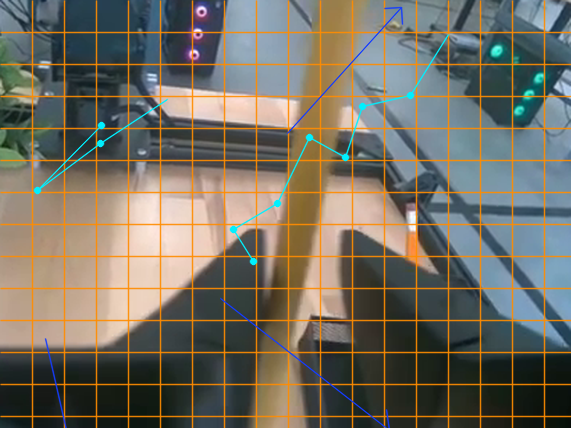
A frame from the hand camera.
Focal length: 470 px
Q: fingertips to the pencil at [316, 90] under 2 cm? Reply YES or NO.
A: NO
